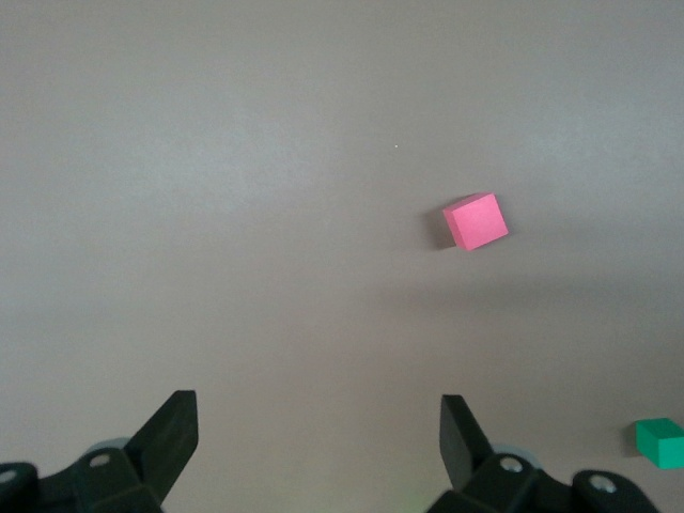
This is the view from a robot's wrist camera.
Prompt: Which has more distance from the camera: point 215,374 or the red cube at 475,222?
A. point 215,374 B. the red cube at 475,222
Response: A

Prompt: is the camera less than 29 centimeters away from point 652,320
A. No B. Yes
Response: A

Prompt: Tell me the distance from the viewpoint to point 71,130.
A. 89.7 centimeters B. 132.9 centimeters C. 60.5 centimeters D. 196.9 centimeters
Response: C

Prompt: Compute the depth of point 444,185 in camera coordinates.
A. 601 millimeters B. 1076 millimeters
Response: A

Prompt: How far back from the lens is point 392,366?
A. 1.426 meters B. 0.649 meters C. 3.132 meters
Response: B

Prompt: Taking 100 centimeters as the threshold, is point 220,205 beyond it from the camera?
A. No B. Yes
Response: A

